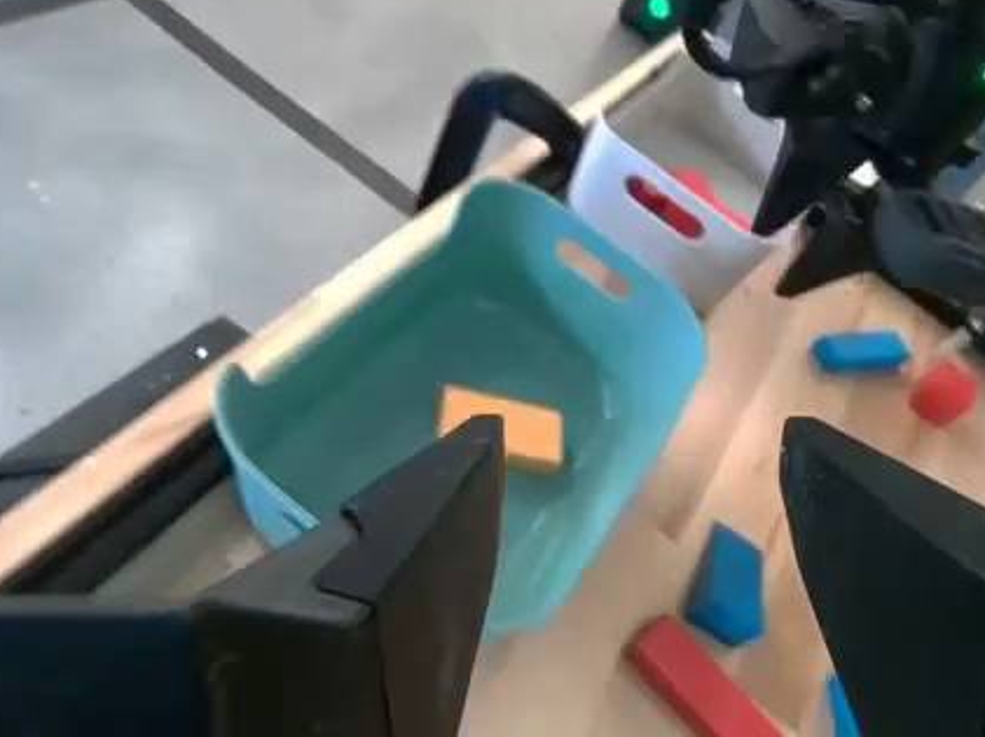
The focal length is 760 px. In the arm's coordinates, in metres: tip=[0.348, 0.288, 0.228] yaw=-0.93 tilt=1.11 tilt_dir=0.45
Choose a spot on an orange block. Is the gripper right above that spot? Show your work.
Orange block: pixel (532, 422)
Spot straight below the gripper: below the image
Offset right in the image ≈ 0.043 m
Offset up in the image ≈ 0.155 m
Image right, in the arm's axes = (cos(yaw), sin(yaw)) = (cos(-0.93), sin(-0.93)) = (0.598, -0.802)
Image up, in the arm's axes = (-sin(yaw), cos(yaw)) = (0.802, 0.598)
Move = offset right * image right + offset up * image up = 0.043 * (0.598, -0.802) + 0.155 * (0.802, 0.598) = (0.150, 0.058) m
New position = tip + move = (0.348, 0.288) + (0.150, 0.058) = (0.498, 0.346) m
Distance to move = sqrt(0.150^2 + 0.058^2) = 0.161 m
Lined up (within 0.02 m)? 0.161 >= 0.02, so no
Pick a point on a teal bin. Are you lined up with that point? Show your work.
Teal bin: pixel (492, 319)
Spot straight below the gripper: below the image
Offset right in the image ≈ 0.020 m
Offset up in the image ≈ 0.224 m
Image right, in the arm's axes = (cos(yaw), sin(yaw)) = (cos(-0.93), sin(-0.93)) = (0.598, -0.802)
Image up, in the arm's axes = (-sin(yaw), cos(yaw)) = (0.802, 0.598)
Move = offset right * image right + offset up * image up = 0.020 * (0.598, -0.802) + 0.224 * (0.802, 0.598) = (0.192, 0.118) m
New position = tip + move = (0.348, 0.288) + (0.192, 0.118) = (0.540, 0.406) m
Distance to move = sqrt(0.192^2 + 0.118^2) = 0.225 m
Lined up (within 0.02 m)? 0.225 >= 0.02, so no
